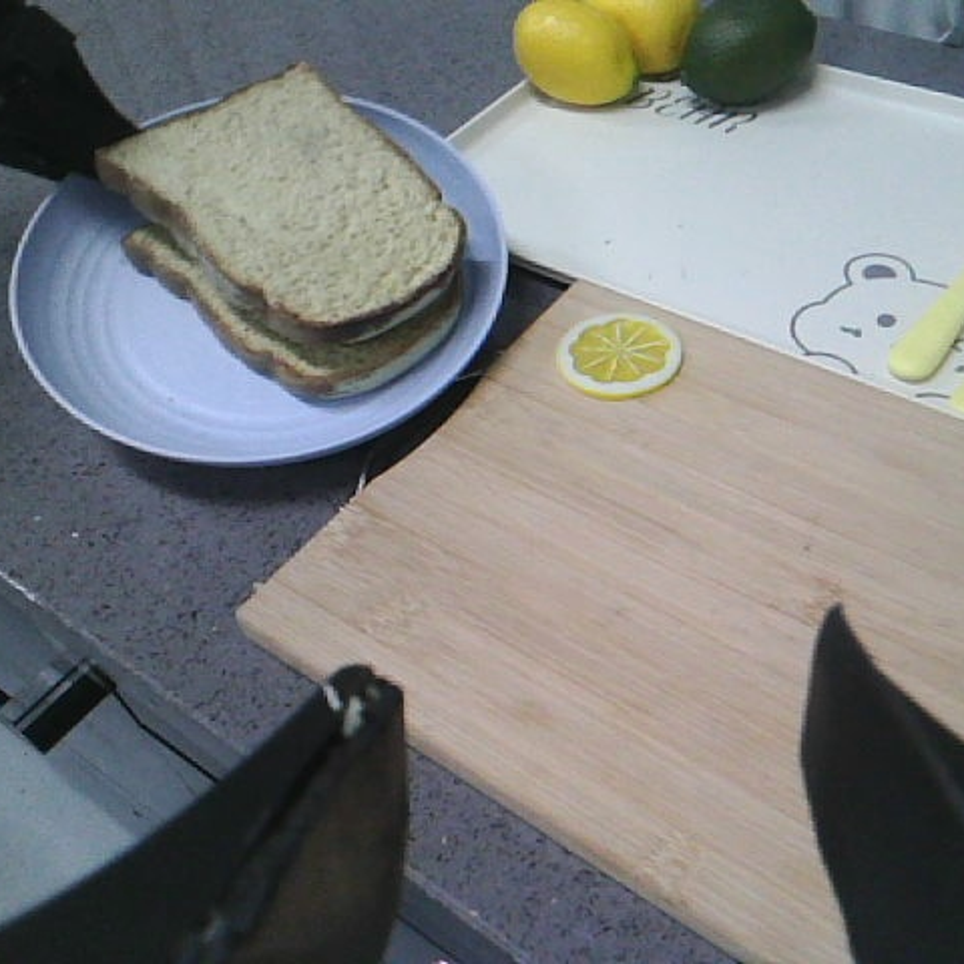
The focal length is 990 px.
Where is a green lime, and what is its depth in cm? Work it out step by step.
Location: (748, 45)
Opposite edges: (685, 53), (812, 53)
Size in pixels = 812 - 685 = 127 px
True size: about 7.8 cm
Depth = focal length * true size / size in pixels = 990 * 7.8 / 127 = 60.8 cm
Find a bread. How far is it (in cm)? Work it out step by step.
Location: (324, 231)
Opposite edges: (200, 288), (375, 129)
Size in pixels = sqrt((375 - 200)^2 + (288 - 129)^2) = 236 px
True size: about 11.2 cm
Depth = focal length * true size / size in pixels = 990 * 11.2 / 236 = 47.0 cm
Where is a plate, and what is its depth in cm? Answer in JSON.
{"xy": [127, 356], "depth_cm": 48.4}
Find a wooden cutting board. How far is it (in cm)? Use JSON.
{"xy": [591, 583], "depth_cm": 37.8}
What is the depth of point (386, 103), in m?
0.67
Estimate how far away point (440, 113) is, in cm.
65.5
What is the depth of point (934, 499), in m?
0.40
